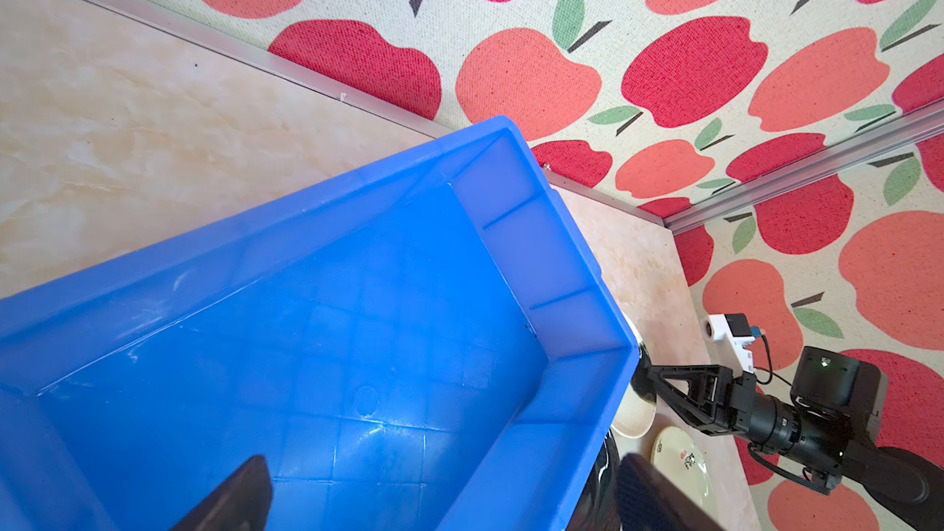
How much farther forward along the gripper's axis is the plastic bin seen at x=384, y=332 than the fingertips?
184 millimetres
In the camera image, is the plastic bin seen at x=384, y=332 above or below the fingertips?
above
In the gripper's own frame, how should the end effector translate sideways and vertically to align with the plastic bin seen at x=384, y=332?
left 46 millimetres, down 98 millimetres
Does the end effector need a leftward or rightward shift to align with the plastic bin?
left
